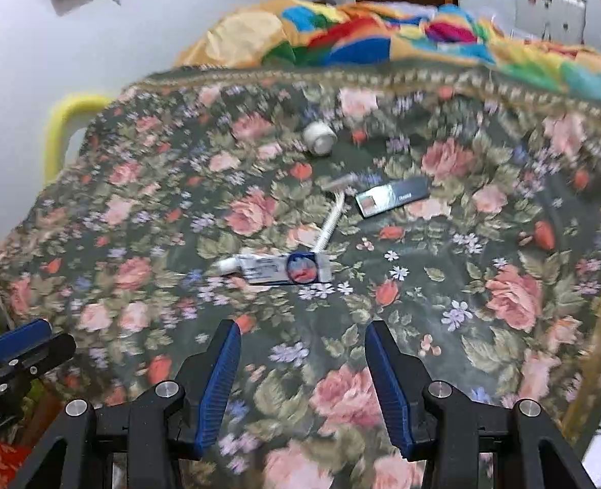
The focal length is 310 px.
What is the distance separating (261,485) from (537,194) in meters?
0.36

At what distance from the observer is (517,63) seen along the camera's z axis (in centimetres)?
31.4

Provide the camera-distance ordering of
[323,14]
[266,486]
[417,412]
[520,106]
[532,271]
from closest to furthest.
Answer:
[417,412] < [266,486] < [532,271] < [520,106] < [323,14]

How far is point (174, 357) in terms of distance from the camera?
0.25 meters

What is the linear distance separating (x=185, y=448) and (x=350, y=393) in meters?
0.17

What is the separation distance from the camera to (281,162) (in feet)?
1.26

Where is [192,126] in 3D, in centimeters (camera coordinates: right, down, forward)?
(-18.6, -20.4, 49.4)

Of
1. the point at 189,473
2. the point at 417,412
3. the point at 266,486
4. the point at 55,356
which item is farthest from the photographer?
the point at 189,473

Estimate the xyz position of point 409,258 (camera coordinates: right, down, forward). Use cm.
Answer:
(9.5, 1.2, 26.3)

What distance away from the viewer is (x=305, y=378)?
221 millimetres

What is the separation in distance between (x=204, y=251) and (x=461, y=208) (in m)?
0.27

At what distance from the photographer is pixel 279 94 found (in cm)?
42.2

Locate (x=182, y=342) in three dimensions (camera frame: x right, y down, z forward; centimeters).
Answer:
(-10.6, 8.7, 26.0)

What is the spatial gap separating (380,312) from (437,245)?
0.08 m

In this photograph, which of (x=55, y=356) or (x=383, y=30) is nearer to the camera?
(x=55, y=356)

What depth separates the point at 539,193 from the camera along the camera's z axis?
251 millimetres

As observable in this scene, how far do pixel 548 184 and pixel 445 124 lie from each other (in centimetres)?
13.6

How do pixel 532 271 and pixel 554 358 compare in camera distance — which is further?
pixel 532 271

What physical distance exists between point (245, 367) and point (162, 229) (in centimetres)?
21.4

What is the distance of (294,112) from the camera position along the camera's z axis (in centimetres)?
40.8

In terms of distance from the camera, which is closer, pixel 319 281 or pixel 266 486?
pixel 266 486

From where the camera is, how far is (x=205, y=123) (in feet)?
1.58

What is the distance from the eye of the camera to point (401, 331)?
0.23m
